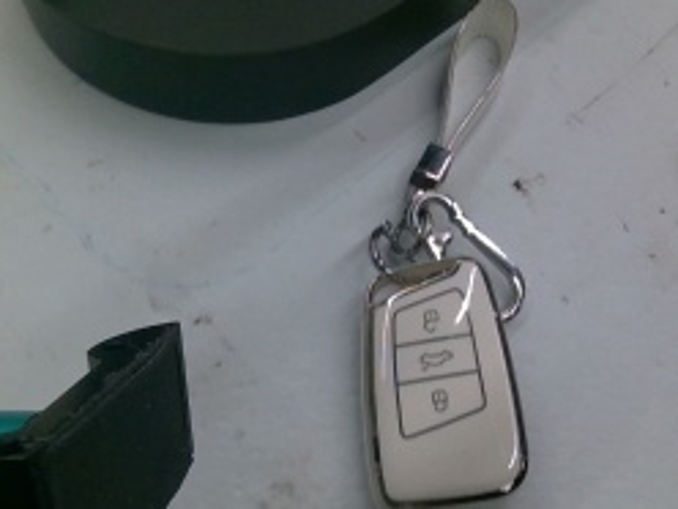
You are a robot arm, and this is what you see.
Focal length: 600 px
Q1. How far does the white key fob @ (441,409) lie from the point of view of this shot in cm? Leave out the unit.
A1. 15.5

Q2. How wide is the white key fob @ (441,409), for grasping purposes in cm? Leave out the unit.
A2. 4.0

Q3. From end to end, how long is the white key fob @ (441,409) in cm? Leave out the unit.
A3. 6.6

